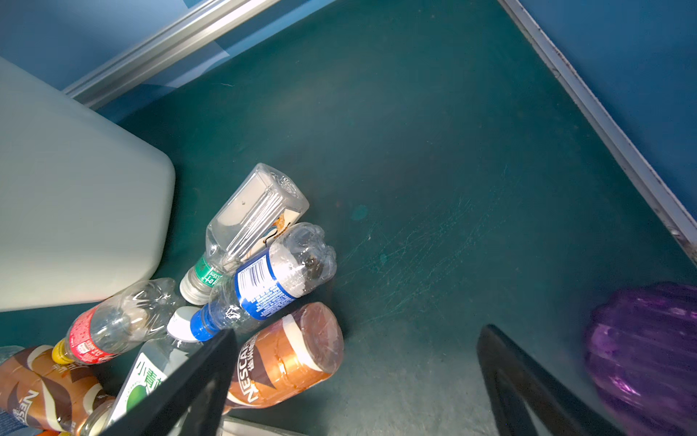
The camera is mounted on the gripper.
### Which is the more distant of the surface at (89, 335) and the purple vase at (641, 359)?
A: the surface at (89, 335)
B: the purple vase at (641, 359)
A

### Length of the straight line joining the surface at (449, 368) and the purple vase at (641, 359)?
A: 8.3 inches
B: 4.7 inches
B

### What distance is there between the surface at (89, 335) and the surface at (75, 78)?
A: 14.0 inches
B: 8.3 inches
A

